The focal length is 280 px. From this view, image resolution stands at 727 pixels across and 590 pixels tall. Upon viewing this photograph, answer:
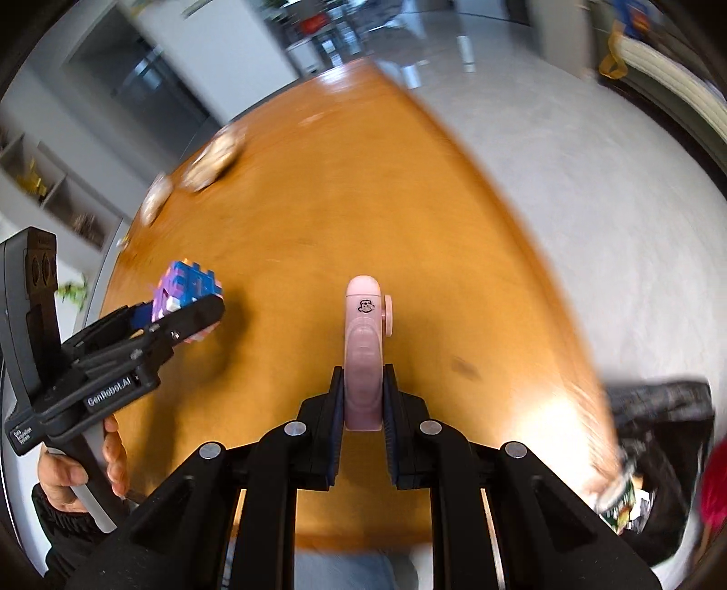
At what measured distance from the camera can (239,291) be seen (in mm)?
226

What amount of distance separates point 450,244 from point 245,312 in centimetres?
16.3

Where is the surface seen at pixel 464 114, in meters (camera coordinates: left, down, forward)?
(-0.407, -0.774, 0.879)

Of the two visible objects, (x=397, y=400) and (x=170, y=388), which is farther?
(x=170, y=388)

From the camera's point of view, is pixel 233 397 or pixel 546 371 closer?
pixel 546 371

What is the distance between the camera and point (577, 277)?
507mm

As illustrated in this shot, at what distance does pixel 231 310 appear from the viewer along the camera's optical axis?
0.220m

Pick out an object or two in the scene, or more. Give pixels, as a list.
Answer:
- black trash bag (654,454)

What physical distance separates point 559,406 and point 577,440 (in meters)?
0.023

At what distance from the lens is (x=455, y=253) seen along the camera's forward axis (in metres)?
0.167

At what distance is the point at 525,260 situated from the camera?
0.488 feet

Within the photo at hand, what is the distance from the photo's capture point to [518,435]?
0.374 ft

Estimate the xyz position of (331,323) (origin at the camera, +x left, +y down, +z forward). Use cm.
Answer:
(2.0, 1.1, 17.9)

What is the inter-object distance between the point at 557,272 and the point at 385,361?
23.19 inches

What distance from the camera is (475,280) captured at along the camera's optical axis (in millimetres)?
156

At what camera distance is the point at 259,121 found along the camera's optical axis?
1.374 ft

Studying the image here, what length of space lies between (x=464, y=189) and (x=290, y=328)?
0.531 ft

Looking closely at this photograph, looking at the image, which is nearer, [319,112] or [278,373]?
[278,373]
